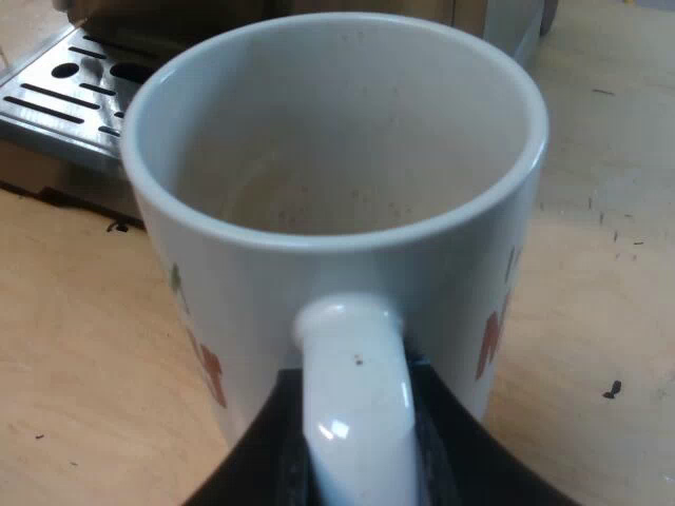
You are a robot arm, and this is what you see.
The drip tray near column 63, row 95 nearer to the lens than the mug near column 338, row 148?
No.
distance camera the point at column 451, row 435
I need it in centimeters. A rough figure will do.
8cm.
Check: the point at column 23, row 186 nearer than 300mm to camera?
No.
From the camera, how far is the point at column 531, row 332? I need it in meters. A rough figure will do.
0.37m.
